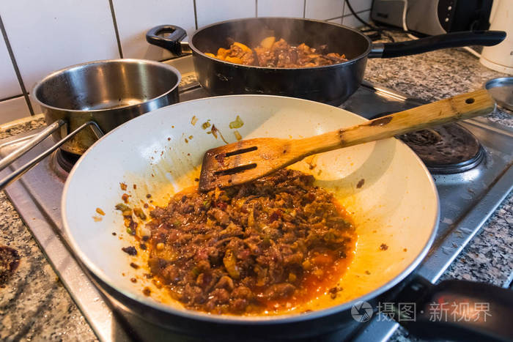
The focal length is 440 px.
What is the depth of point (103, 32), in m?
0.547
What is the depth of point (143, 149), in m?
0.426
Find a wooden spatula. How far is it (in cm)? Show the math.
Pixel: (294, 151)
Edges: (201, 173), (492, 100)
Size in the image = √((492 − 201)² + (173 − 100)²) = 300 px
Actual size ≈ 28.6 cm
Depth = focal length × actual size / size in the image = 440 × 28.6 / 300 = 41.9 cm
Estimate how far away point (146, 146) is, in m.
0.428
